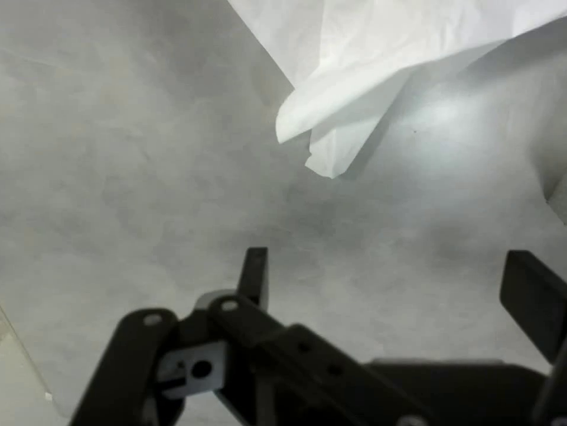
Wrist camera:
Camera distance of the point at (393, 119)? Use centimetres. 35.2 cm, roughly.
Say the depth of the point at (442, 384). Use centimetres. 8.8 cm, roughly.
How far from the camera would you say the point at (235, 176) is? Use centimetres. That's 39.8 cm.
